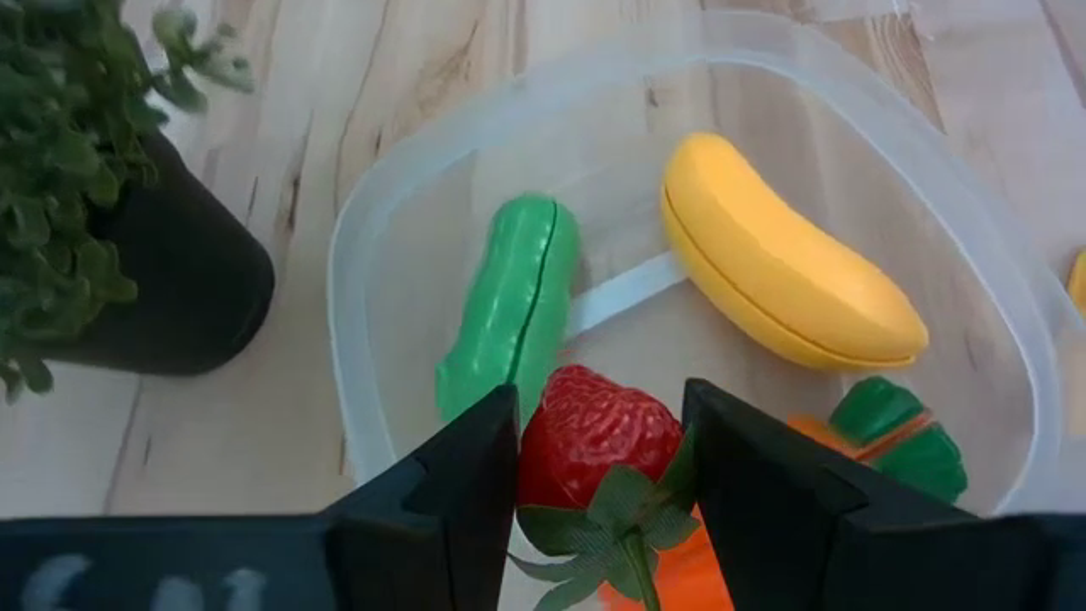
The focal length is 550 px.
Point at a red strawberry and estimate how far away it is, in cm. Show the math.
Pixel: (601, 426)
Opposite edges: (567, 509), (625, 388)
Apparent size = sqrt((625 - 567)^2 + (509 - 388)^2) = 134 px
Real size ≈ 2.5 cm
Distance = focal length * real size / apparent size = 550 * 2.5 / 134 = 10.3 cm
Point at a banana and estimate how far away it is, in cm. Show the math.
Pixel: (798, 289)
Opposite edges: (666, 176), (888, 365)
Apparent size = sqrt((888 - 666)^2 + (365 - 176)^2) = 292 px
Real size ≈ 8.4 cm
Distance = focal length * real size / apparent size = 550 * 8.4 / 292 = 15.8 cm
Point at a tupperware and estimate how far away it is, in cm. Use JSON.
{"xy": [570, 134], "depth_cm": 22.8}
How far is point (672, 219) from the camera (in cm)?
17.4
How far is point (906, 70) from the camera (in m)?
0.210
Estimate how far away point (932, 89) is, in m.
0.206
